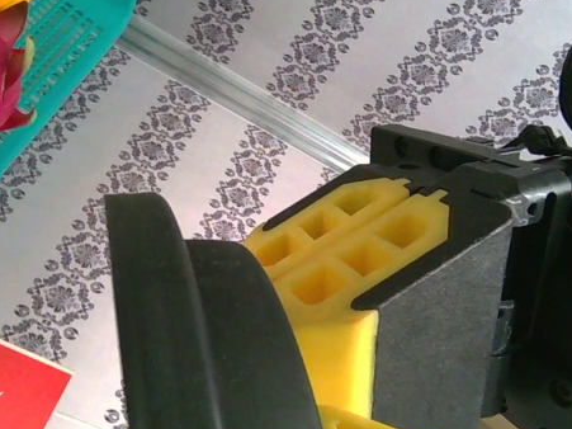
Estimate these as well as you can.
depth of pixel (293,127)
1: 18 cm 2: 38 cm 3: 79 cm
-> 3
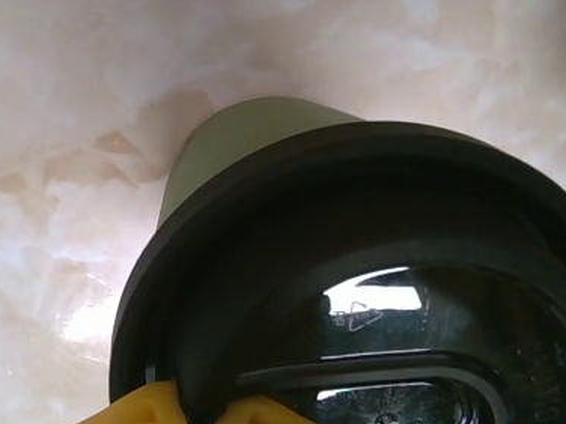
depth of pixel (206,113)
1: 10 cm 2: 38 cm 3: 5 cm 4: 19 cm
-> 4
